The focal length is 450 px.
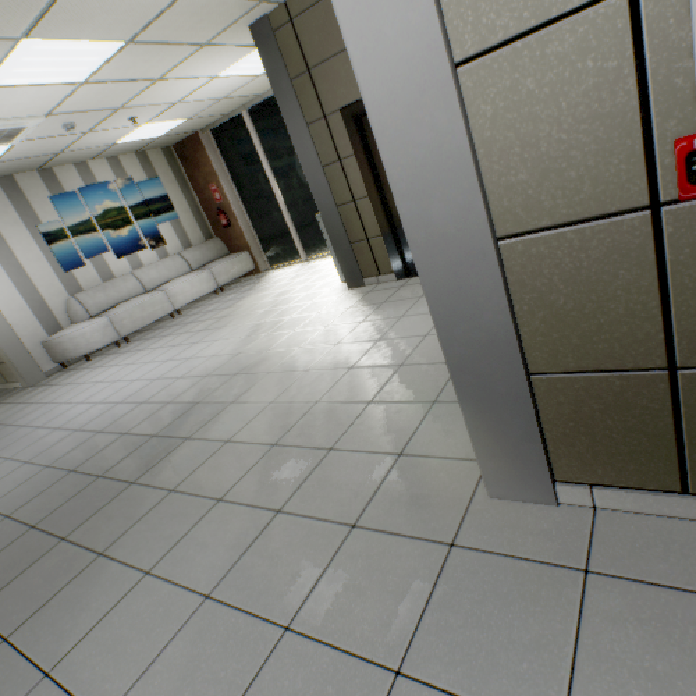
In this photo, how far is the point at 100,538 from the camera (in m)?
2.83

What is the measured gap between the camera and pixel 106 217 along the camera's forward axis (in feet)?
30.4

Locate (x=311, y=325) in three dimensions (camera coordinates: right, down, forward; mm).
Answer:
(-417, -277, 5364)

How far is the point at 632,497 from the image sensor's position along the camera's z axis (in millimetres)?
1551

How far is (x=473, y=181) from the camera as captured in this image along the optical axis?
1.30 metres

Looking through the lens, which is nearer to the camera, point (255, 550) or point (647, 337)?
point (647, 337)

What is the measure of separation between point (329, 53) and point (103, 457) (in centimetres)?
464

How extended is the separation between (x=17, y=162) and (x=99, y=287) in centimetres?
237

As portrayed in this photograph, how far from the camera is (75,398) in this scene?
6.19 metres

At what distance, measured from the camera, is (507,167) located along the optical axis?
1261 mm

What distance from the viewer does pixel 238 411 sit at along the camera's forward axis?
3.81 metres

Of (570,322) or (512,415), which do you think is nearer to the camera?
(570,322)

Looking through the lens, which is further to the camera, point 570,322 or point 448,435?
point 448,435

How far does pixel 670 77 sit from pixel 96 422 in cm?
539

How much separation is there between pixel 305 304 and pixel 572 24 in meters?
5.52

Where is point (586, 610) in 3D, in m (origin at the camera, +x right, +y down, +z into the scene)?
(0.76, 0.83, 1.36)

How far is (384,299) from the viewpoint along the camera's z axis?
521 cm

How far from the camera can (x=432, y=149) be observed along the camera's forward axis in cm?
132

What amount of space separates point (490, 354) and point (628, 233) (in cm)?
58

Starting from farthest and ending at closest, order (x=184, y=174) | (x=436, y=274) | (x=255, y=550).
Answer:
(x=184, y=174) > (x=255, y=550) > (x=436, y=274)

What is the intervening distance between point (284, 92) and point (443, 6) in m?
4.81

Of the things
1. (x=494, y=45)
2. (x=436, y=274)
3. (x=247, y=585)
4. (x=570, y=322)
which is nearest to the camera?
(x=494, y=45)

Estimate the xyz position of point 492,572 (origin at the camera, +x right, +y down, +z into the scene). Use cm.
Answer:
(53, 82, 160)
